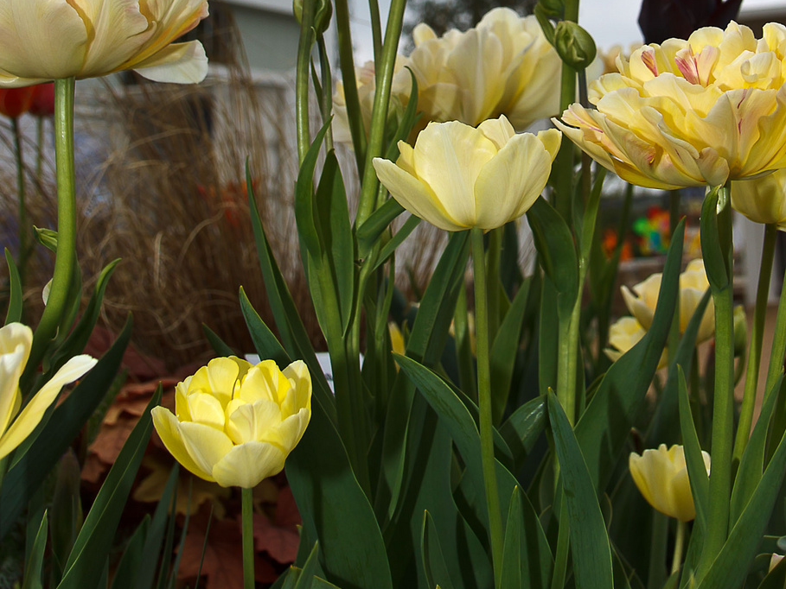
Any idea how wide the thick green stem at column 721, row 384 is?
0.7 centimetres.
In this picture, how far from the camera is the green leaf at column 57, row 434?
[1] 304.7 centimetres
[2] 82.4 centimetres
[3] 158.5 centimetres
[4] 42.8 centimetres
[4]
If you measured straight from the thick green stem at column 721, row 384 to the green stem with leaves at column 486, row 391 with a ruler, what would you get?
[1] 8.3 centimetres
[2] 4.2 centimetres
[3] 16.5 centimetres
[1]
How far is the green leaf at column 57, row 434 to the yellow tulip at column 61, row 15?
[1] 8.4 centimetres
[2] 17.4 centimetres
[3] 36.0 centimetres
[2]
